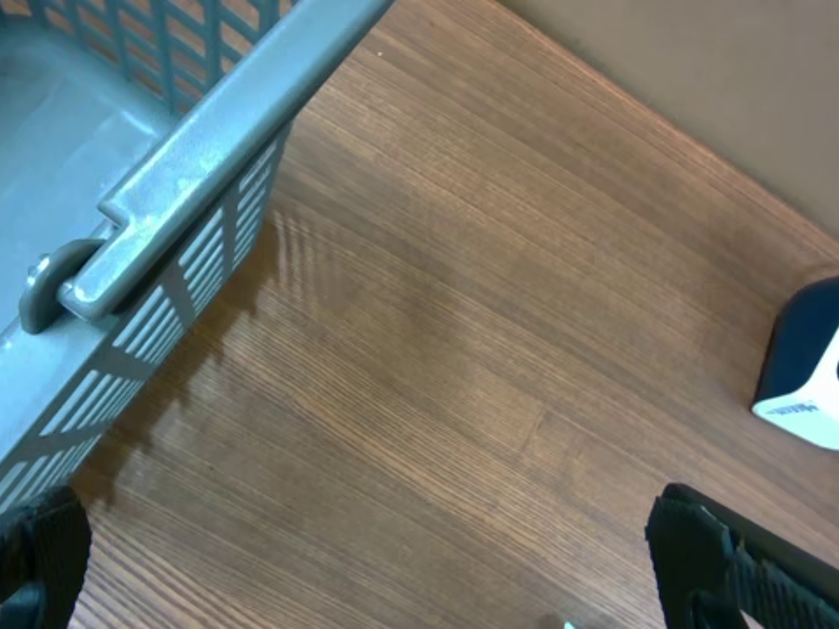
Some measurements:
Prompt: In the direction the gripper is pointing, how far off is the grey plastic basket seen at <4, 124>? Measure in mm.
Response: Approx. 306 mm.

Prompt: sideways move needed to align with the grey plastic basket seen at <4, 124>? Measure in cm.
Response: Left 23.5 cm.

